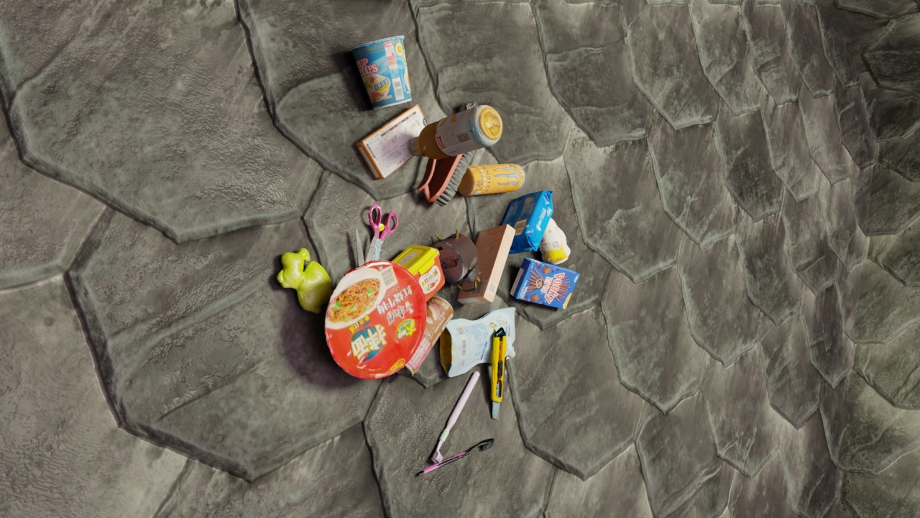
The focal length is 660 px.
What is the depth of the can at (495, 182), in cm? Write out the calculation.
Endpoints: (460, 182), (525, 178)
Actual size ~ 12.9 cm
Size in the image = sqrt((525 - 460)**2 + (182 - 178)**2) = 65 px
Distance = focal length * actual size / size in the image = 660 * 12.9 / 65 = 131.0 cm
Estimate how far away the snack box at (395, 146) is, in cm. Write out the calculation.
Endpoints: (365, 164), (426, 123)
Actual size ~ 13.2 cm
Size in the image = sqrt((426 - 365)**2 + (164 - 123)**2) = 73 px
Distance = focal length * actual size / size in the image = 660 * 13.2 / 73 = 119.3 cm
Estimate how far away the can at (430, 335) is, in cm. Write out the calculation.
Endpoints: (440, 297), (412, 375)
Actual size ~ 14.7 cm
Size in the image = sqrt((440 - 412)**2 + (375 - 297)**2) = 83 px
Distance = focal length * actual size / size in the image = 660 * 14.7 / 83 = 116.9 cm
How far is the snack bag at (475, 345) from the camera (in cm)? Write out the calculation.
Endpoints: (440, 351), (515, 333)
Actual size ~ 15.1 cm
Size in the image = sqrt((515 - 440)**2 + (351 - 333)**2) = 77 px
Distance = focal length * actual size / size in the image = 660 * 15.1 / 77 = 129.4 cm
